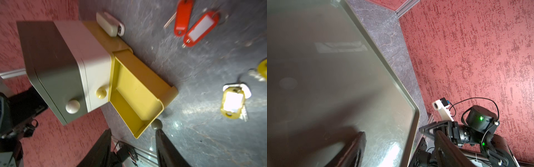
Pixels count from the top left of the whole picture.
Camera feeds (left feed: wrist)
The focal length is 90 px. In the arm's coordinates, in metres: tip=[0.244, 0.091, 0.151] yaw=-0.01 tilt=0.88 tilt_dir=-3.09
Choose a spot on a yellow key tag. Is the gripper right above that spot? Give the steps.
Yellow key tag: pixel (232, 103)
Spot straight below the gripper: (192, 85)
Gap right in the image: about 0.057 m
Gap up in the image: about -0.001 m
Image right, in the arm's axes = (cos(yaw), sin(yaw)) = (cos(-0.01), sin(-0.01)) = (1.000, -0.010)
Image up, in the arm's axes = (-sin(yaw), cos(yaw)) = (0.010, 1.000)
Move = gap right * image right + gap up * image up = 0.057 * (1.000, -0.010) + (-0.001) * (0.010, 1.000) = (0.057, -0.002) m
Target = tip + move = (0.244, 0.091) + (0.057, -0.002) = (0.301, 0.089) m
Length of the move = sqrt(0.057^2 + (-0.002)^2) = 0.057 m
Lined up (within 0.02 m)? 0.057 >= 0.02, so no
